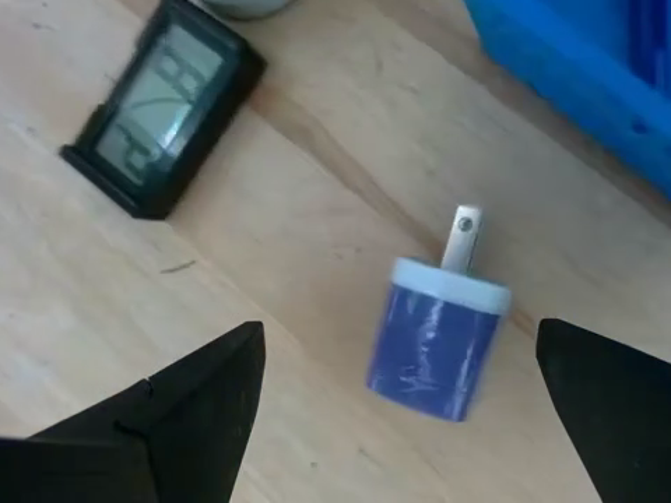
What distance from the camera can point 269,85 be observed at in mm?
143

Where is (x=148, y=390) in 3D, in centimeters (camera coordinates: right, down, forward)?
(-2.9, 2.2, 7.2)

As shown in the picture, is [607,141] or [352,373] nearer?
[607,141]

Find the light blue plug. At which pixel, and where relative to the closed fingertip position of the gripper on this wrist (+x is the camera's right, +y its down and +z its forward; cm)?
(439, 336), offset (0.7, -0.1, -0.9)

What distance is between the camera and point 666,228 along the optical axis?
11.4 centimetres

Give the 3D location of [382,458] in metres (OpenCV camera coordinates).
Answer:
(0.014, 0.062, 0.134)

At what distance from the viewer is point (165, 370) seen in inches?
3.13

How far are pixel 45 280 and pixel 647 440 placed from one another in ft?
0.595

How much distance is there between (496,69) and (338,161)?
5.2cm

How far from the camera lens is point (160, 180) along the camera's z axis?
0.139m

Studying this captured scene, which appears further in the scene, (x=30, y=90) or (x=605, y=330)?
(x=30, y=90)

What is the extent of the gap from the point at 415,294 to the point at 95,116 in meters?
0.113

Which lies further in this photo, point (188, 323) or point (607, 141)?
point (188, 323)

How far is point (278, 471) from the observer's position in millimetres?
142

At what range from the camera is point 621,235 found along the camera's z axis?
0.117 meters

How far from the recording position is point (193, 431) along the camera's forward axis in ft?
0.233

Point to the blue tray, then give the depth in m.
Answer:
(621,97), 0.070 m

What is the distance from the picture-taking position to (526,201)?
0.123 meters

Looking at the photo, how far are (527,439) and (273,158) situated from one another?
0.111 meters
